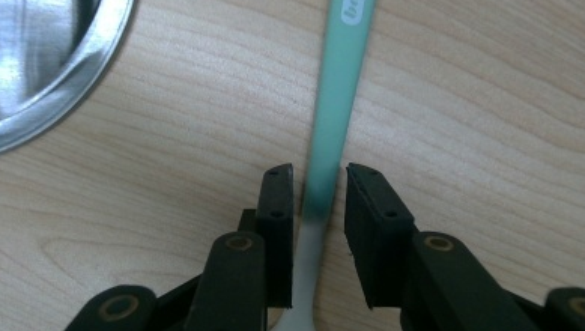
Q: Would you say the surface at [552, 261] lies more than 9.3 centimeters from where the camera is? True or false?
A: true
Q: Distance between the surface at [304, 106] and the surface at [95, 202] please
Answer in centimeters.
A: 8 centimeters
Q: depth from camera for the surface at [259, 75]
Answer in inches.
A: 5 inches
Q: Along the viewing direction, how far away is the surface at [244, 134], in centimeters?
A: 12 centimeters
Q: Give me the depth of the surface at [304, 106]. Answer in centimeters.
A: 12 centimeters
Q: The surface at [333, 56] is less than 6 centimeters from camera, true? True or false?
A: false
